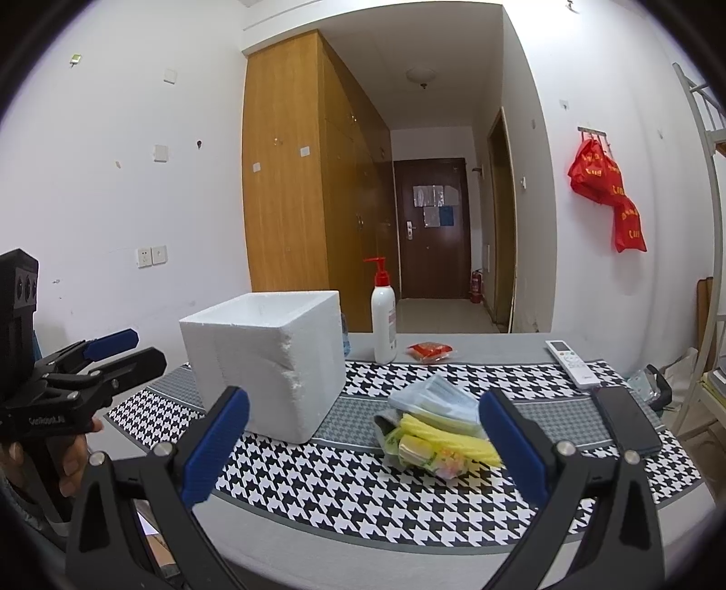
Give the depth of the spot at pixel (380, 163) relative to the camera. roughly 2.9 metres
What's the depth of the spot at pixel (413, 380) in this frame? roughly 0.5 metres
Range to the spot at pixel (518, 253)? roughly 1.8 metres
